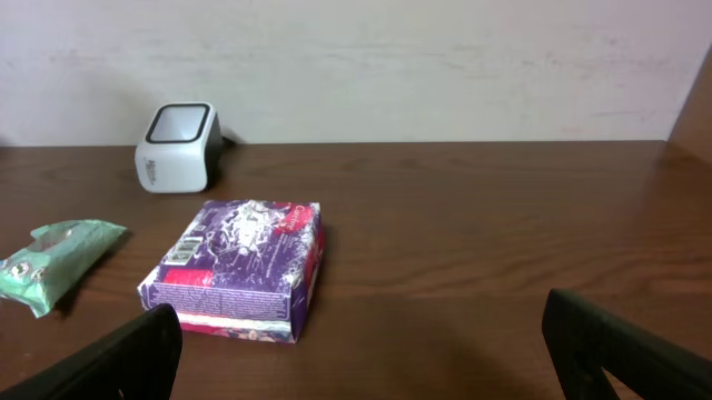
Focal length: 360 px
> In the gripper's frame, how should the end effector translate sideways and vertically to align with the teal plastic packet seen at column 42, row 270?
It's 25.1 cm to the left and 10.1 cm down.
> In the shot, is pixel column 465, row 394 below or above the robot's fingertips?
Pixel column 465, row 394 appears below the robot's fingertips in the shot.
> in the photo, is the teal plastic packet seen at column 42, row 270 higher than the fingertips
Yes.
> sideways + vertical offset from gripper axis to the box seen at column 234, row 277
To line the gripper up with the box seen at column 234, row 277 in its own frame, it should move 8.6 cm to the left and 8.9 cm down.
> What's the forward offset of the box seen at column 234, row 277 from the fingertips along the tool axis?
14.1 cm.
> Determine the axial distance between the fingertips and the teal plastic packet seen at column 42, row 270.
Still 16.4 cm.
